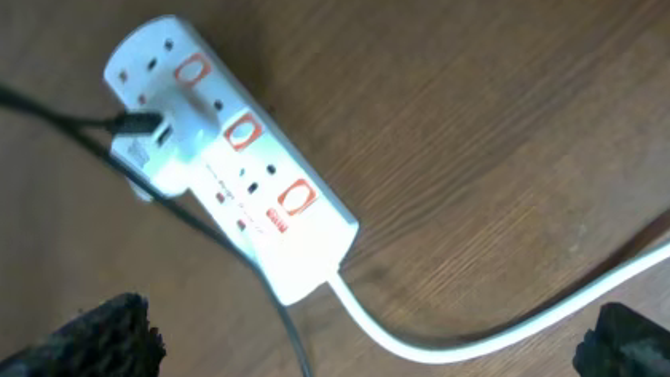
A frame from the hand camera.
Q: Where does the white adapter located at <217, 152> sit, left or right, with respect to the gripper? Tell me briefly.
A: Confirmed: left.
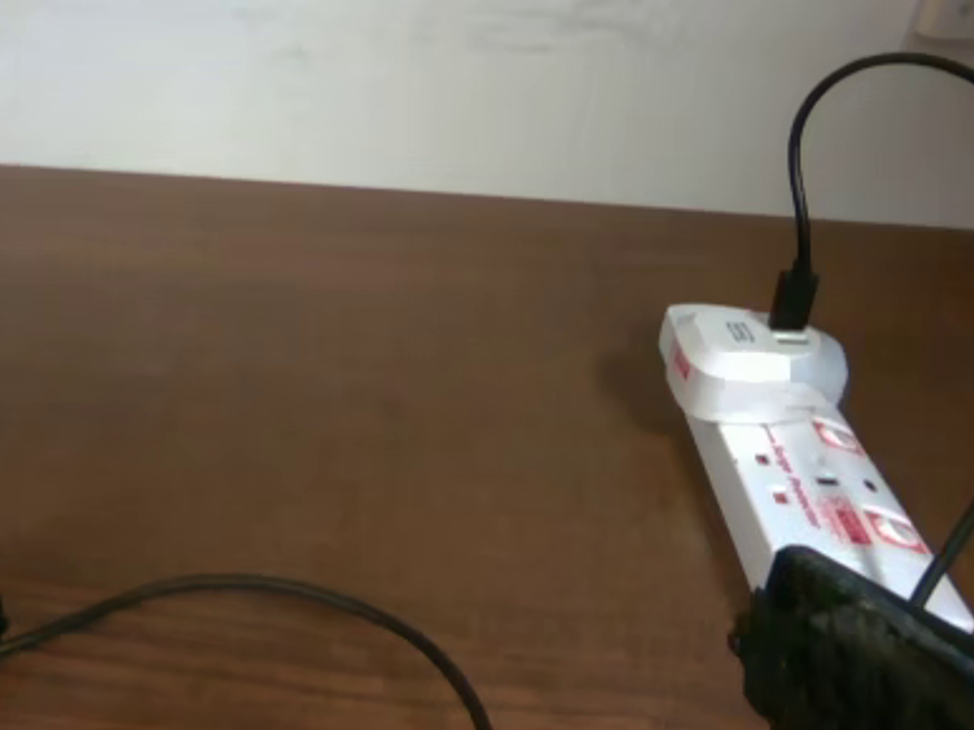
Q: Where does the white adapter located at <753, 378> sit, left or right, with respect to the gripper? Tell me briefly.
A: Confirmed: right.
